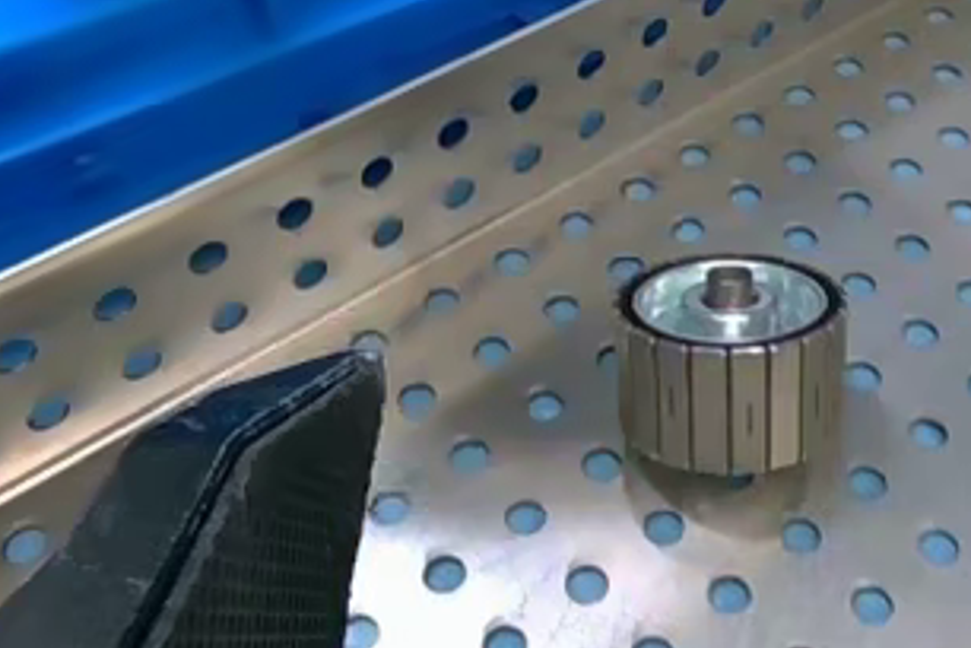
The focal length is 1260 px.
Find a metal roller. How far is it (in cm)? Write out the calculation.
Location: (728, 338)
Edge pixels: (623, 366), (842, 366)
Size in pixels = 842 - 623 = 219 px
Actual size ≈ 3.1 cm
Depth = focal length × actual size / size in pixels = 1260 × 3.1 / 219 = 17.8 cm
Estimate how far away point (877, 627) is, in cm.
17.9
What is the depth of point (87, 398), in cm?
18.7
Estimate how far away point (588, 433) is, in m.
0.20
